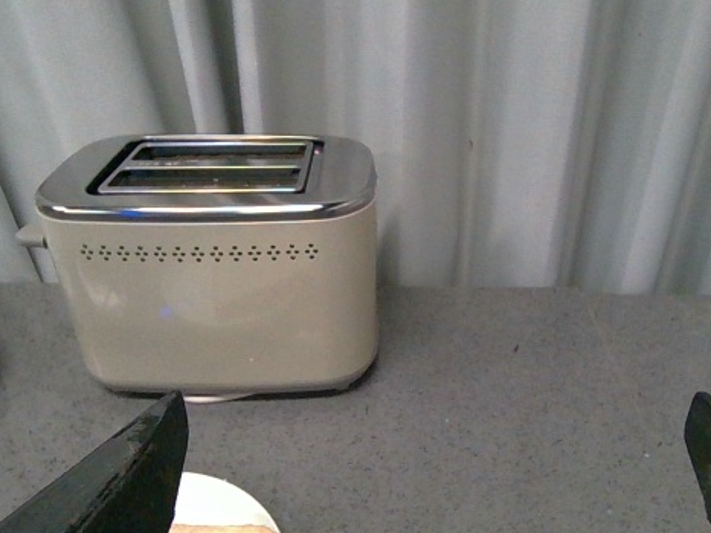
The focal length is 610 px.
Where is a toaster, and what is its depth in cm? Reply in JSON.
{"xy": [215, 255], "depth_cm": 43.1}
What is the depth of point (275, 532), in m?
0.382
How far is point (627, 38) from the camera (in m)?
0.570
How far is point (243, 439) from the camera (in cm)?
47.5
